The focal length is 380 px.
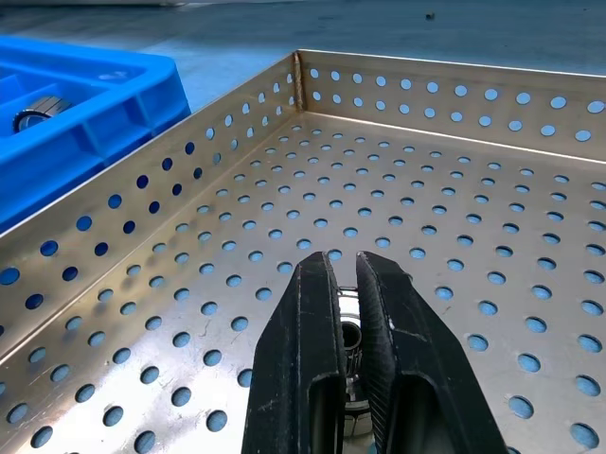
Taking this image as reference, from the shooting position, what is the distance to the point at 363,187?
0.18 metres

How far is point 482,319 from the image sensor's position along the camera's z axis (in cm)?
12.3

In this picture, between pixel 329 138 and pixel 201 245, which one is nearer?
pixel 201 245

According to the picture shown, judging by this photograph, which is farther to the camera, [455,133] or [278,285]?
[455,133]

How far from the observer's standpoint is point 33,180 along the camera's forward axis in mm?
139

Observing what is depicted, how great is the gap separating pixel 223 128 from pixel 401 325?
0.16 m

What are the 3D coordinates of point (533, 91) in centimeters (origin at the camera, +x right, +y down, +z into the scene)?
(11.7, -6.9, 18.4)

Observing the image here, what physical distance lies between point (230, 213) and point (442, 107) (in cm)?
13.1

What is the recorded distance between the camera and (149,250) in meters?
0.17

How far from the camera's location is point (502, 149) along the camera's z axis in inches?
7.42

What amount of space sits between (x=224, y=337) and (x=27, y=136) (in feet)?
0.35

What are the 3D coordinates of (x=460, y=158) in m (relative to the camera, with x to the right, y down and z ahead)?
(0.083, -0.037, 0.190)

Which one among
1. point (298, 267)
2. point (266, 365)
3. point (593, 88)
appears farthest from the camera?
point (593, 88)

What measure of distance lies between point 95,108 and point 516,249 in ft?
0.59

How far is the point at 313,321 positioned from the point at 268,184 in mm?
132

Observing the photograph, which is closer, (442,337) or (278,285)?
(442,337)

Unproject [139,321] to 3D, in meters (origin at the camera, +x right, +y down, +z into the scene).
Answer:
(-0.060, 0.034, 0.139)

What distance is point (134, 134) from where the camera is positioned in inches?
6.69

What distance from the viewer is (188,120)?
17.8 centimetres

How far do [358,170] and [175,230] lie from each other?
9.6cm

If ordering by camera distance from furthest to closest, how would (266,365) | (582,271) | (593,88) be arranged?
(593,88) → (582,271) → (266,365)

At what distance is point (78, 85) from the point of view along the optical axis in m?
0.22

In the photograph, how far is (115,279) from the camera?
15.6 centimetres
